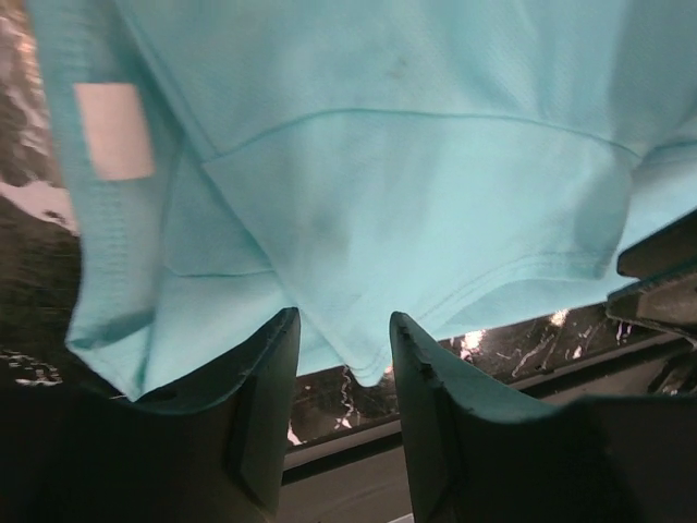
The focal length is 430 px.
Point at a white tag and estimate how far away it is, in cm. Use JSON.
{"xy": [114, 125], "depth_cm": 11.2}
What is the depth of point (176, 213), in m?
0.14
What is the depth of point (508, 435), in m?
0.04
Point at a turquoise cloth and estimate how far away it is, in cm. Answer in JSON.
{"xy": [449, 162], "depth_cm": 16.8}
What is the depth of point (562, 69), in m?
0.16
